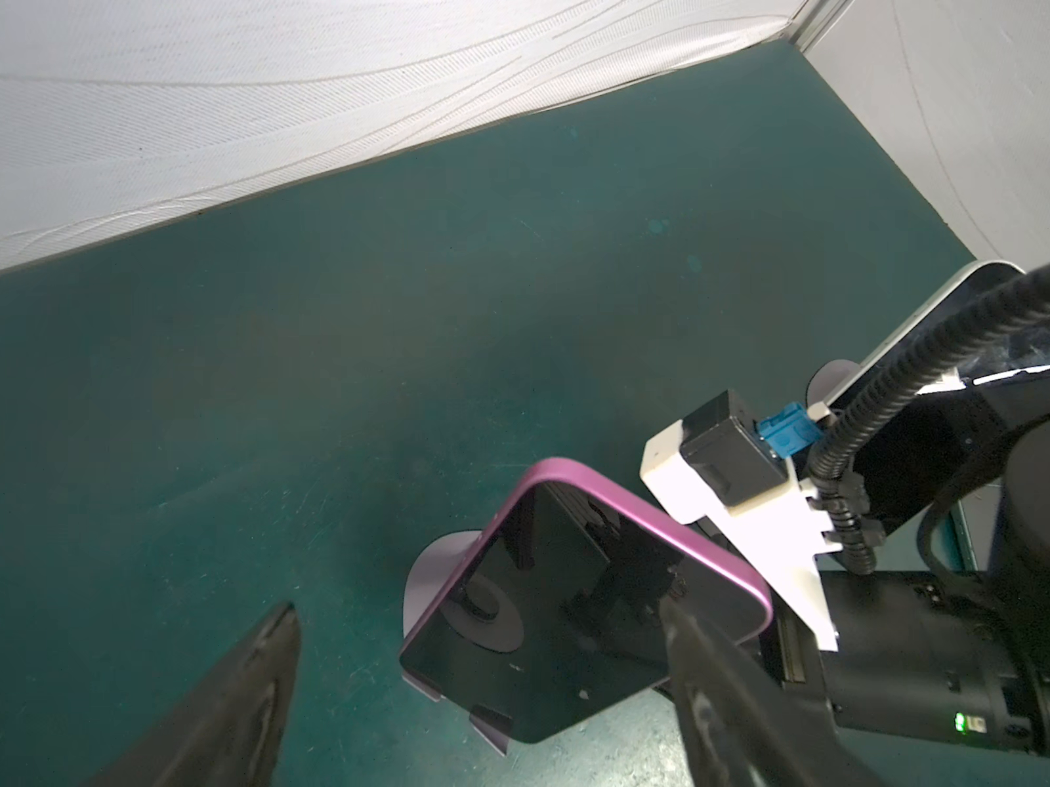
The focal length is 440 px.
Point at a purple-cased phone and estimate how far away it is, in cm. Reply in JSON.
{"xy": [534, 641], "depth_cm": 14.7}
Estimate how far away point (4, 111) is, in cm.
21.0
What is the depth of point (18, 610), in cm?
21.8
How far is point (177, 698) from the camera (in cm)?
21.9
